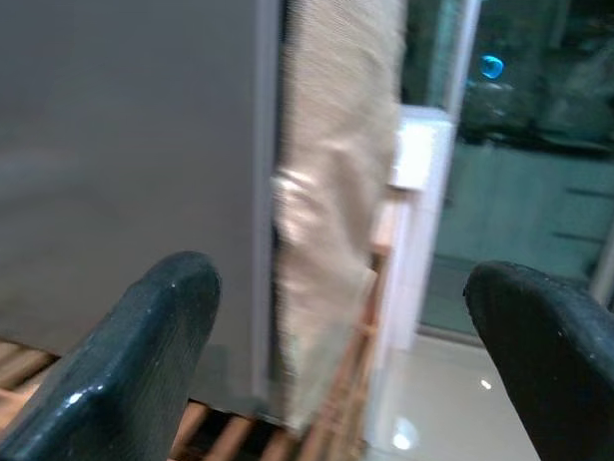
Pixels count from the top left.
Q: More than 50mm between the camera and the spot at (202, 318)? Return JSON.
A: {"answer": true}
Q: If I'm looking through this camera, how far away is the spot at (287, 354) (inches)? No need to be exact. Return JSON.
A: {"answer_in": 13}
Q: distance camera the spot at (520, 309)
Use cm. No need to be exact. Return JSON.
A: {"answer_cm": 8}
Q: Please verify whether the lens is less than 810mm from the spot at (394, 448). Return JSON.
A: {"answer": false}
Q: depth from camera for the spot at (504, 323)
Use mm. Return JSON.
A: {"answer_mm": 84}
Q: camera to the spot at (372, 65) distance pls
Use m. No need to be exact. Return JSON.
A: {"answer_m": 0.40}
